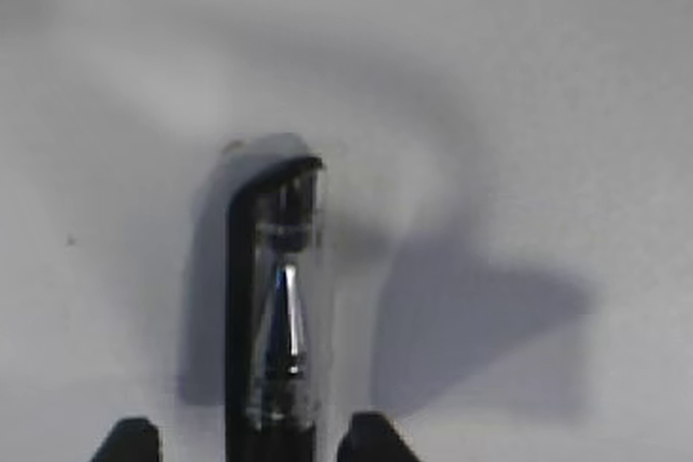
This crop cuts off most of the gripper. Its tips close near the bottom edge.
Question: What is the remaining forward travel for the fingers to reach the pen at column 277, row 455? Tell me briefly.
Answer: 0.7 centimetres.

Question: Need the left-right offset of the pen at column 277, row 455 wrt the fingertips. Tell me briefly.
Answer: About 0.5 centimetres right, I think.

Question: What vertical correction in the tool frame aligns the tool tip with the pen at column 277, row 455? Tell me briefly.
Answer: Move 0.7 centimetres down.

